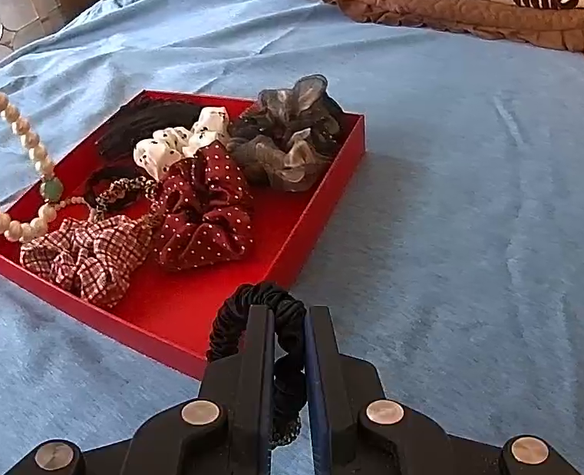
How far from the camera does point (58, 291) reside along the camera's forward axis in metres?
0.28

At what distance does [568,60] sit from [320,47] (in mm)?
302

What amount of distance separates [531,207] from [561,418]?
0.537 ft

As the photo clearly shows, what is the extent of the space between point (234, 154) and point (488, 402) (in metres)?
0.23

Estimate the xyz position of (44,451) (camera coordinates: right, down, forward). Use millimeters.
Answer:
(-41, 37, 67)

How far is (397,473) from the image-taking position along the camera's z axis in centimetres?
7.0

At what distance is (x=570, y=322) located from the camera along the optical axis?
251 mm

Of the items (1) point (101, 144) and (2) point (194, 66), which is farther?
(2) point (194, 66)

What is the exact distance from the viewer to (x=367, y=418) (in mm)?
81

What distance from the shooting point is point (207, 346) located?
0.27m

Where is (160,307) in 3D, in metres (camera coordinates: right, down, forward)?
(-0.086, 0.046, 0.298)

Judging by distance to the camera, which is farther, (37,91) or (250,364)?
(37,91)

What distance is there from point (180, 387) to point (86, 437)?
0.214 ft

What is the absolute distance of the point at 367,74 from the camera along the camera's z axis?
0.48 metres

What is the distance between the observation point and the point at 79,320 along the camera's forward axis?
11.48 inches

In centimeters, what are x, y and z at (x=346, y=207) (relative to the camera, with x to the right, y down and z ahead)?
(4.0, -2.2, 34.8)

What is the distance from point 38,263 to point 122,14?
55.8cm

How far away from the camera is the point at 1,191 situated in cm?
41.5

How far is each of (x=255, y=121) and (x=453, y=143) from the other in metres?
0.17

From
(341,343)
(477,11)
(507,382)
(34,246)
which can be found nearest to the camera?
(507,382)

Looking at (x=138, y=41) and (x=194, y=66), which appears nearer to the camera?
(x=194, y=66)

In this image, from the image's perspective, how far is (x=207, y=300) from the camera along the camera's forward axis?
0.30 metres

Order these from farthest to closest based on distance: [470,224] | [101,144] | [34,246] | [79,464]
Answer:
1. [101,144]
2. [470,224]
3. [34,246]
4. [79,464]
